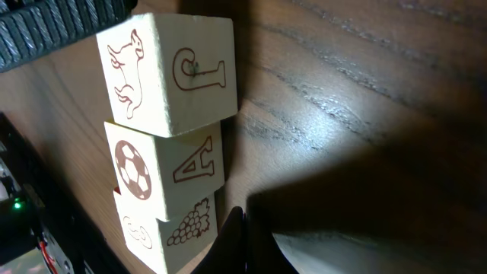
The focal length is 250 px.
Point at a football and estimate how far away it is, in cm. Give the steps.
Position in the image: (131, 164)
Edge pixels: (118, 141), (147, 198)
Size in the image = √((147 − 118)² + (198 − 141)²) = 64 px
True size ≈ 2.1 cm
Depth = focal length × true size / size in the image = 250 × 2.1 / 64 = 8.2 cm
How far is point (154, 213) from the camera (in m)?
0.081
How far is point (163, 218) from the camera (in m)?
0.079
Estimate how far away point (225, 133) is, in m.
0.091
